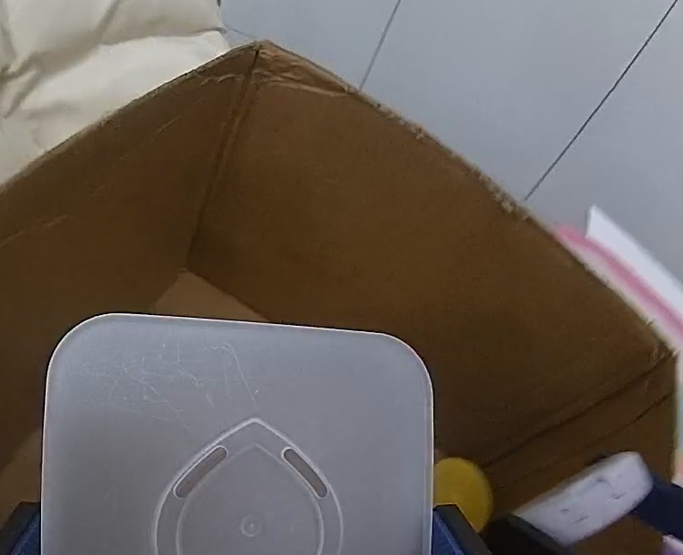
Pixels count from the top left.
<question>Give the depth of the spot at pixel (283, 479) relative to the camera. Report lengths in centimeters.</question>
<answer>The camera is 10.1 centimeters from the spot at pixel (283, 479).</answer>
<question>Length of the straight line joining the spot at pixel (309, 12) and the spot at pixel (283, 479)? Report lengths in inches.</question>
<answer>I get 51.3 inches.</answer>
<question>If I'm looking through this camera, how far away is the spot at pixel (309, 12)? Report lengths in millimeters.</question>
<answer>Close to 1216 millimeters.</answer>
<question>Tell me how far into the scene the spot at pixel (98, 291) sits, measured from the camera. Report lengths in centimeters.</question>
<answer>Around 29.1 centimeters.</answer>
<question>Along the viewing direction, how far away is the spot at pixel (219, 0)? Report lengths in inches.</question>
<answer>Somewhere near 50.4 inches.</answer>
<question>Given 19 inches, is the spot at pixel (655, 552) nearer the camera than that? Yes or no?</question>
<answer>Yes</answer>
